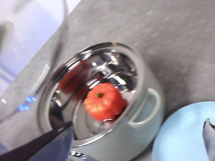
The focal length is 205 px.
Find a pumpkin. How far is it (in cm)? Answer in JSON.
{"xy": [104, 102], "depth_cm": 39.2}
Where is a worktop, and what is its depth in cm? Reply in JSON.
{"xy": [208, 42], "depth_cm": 50.5}
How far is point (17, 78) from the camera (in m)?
0.782
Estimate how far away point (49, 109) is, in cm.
40.8
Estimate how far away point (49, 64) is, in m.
0.747
